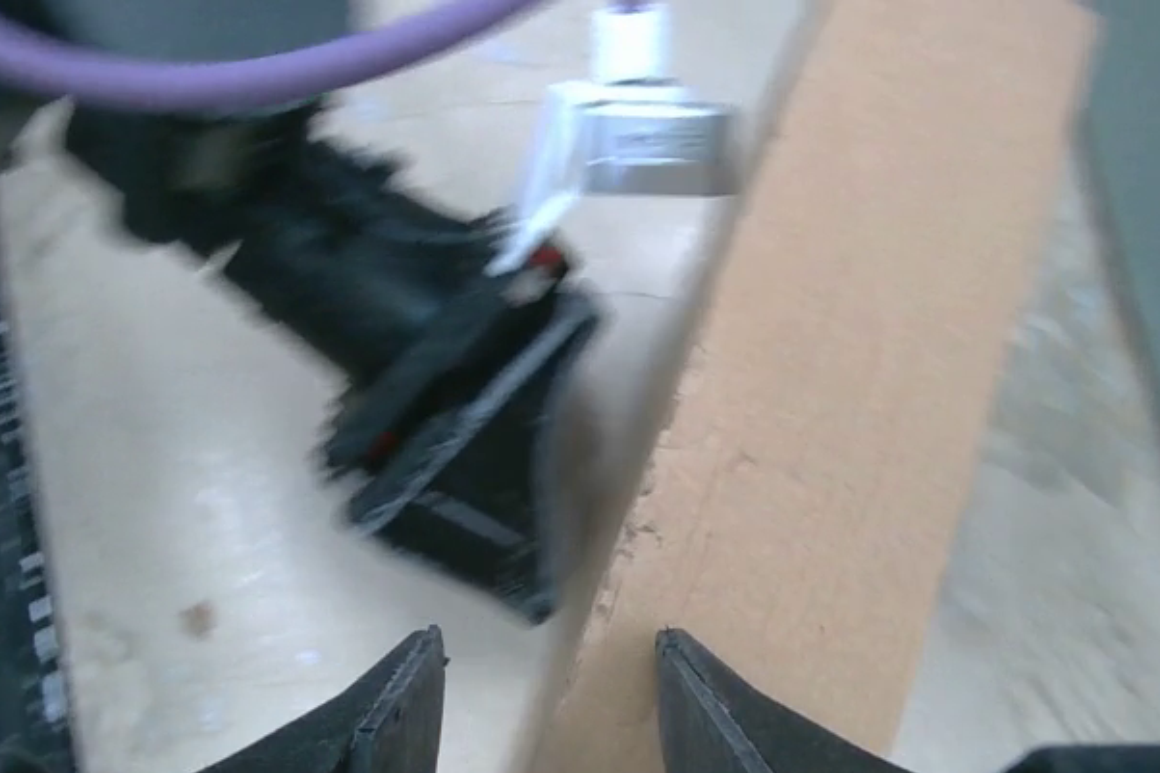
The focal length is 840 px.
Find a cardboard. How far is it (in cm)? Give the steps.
Pixel: (781, 558)
Endpoints: (673, 423), (952, 530)
Size in pixels = sqrt((952 - 673)^2 + (530 - 423)^2) = 299 px
True size ≈ 5.9 cm
Distance from the camera = focal length * true size / size in pixels = 840 * 5.9 / 299 = 16.6 cm
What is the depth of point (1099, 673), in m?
0.327
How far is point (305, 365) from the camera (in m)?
0.366
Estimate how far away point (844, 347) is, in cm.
16.8
